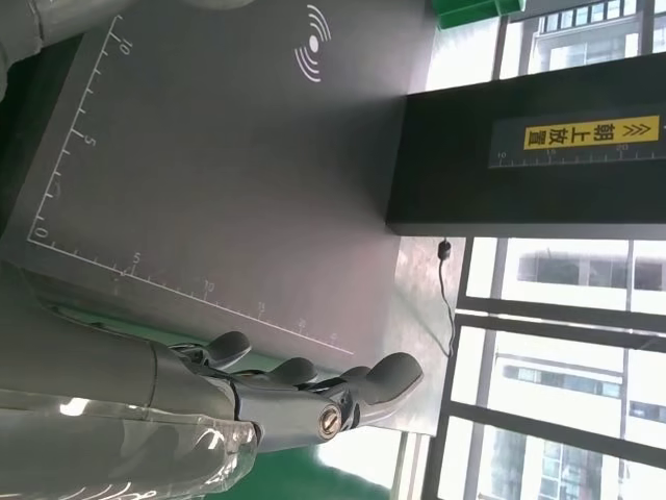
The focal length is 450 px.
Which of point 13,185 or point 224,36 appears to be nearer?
point 13,185

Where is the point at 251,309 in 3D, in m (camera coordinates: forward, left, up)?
(0.242, 0.045, -0.033)

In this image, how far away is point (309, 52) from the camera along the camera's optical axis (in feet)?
0.934

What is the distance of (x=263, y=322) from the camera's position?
0.825 ft

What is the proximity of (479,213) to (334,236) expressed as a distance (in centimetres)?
11.5

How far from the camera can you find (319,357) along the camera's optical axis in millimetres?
298

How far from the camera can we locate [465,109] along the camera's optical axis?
0.377 meters

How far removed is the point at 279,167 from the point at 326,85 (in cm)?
7.7

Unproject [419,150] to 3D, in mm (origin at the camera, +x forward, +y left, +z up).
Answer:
(385, -72, 84)

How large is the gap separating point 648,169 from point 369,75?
0.199m

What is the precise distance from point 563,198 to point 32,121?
31.6cm

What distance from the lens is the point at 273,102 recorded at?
0.839 feet

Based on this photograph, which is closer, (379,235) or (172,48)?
(172,48)

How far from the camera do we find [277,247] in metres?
0.261

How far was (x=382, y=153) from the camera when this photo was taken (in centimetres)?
37.2

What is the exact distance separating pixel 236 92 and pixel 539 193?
0.224 metres

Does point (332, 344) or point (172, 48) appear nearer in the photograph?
point (172, 48)

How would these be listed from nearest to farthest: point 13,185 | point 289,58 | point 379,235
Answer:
1. point 13,185
2. point 289,58
3. point 379,235

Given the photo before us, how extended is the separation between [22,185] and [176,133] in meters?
0.071

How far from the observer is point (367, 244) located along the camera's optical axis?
0.353m

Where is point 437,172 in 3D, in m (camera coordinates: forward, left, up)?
(0.371, -0.084, 0.063)

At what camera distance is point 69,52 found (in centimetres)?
16.1

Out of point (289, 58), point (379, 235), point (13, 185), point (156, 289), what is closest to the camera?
point (13, 185)
